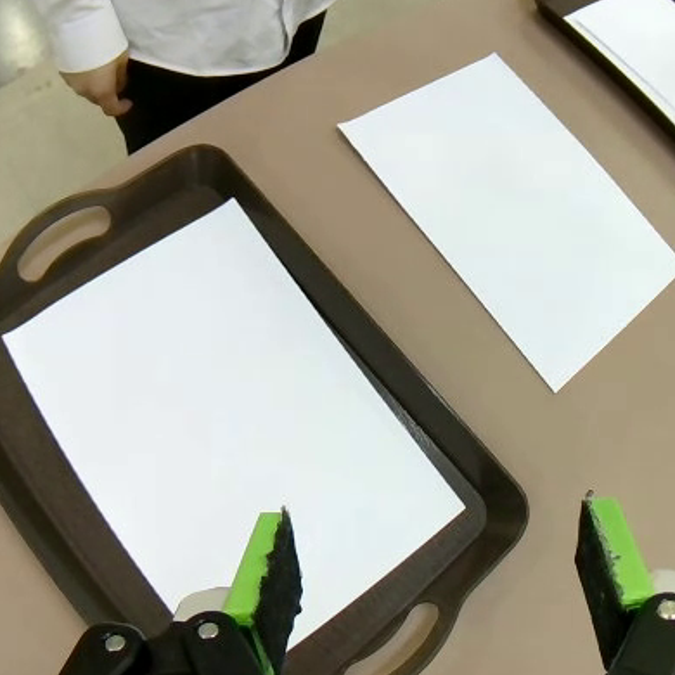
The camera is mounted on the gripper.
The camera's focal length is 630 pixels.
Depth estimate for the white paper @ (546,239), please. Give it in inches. 21.5 inches
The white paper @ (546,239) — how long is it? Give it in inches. 11.5 inches
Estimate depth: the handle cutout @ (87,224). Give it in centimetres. 43.9 centimetres
